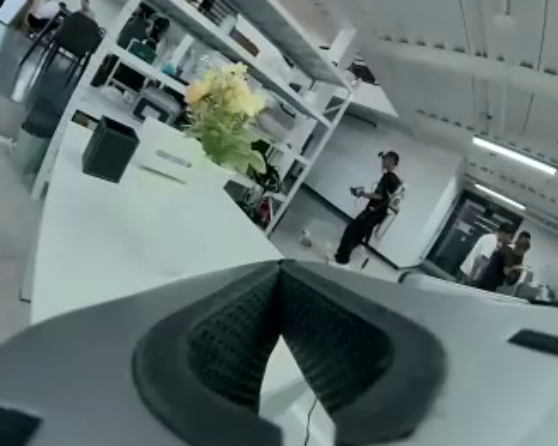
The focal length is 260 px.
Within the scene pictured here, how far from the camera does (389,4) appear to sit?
73.75 inches

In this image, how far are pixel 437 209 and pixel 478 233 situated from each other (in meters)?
1.42

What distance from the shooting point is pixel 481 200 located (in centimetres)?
533.3

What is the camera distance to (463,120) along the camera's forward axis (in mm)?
3480

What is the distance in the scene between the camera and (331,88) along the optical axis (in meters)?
2.41

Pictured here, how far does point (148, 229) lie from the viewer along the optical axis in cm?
48.9

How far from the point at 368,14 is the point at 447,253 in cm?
547.7

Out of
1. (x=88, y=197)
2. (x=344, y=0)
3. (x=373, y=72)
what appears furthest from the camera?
(x=373, y=72)

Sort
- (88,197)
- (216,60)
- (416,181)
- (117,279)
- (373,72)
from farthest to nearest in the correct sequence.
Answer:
1. (416,181)
2. (373,72)
3. (216,60)
4. (88,197)
5. (117,279)

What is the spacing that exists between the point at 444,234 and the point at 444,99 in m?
3.50

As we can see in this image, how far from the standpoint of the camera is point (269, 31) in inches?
69.79

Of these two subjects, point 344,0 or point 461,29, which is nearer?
point 461,29

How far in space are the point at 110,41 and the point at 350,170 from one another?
5207 millimetres

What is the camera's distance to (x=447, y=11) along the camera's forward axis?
1.55m

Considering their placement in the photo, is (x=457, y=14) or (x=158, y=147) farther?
(x=457, y=14)

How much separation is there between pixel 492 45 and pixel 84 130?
122.44 inches

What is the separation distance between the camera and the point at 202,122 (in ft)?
1.15

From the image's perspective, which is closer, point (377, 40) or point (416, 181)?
point (377, 40)

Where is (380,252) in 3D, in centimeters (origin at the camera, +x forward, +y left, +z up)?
(548.8, -213.9, -68.1)

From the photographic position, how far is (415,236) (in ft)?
17.30

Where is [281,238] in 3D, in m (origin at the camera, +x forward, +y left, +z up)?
(3.337, -0.033, -0.195)

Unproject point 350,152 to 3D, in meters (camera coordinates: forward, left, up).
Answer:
(5.489, -1.598, 1.503)

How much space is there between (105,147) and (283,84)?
60.97 inches
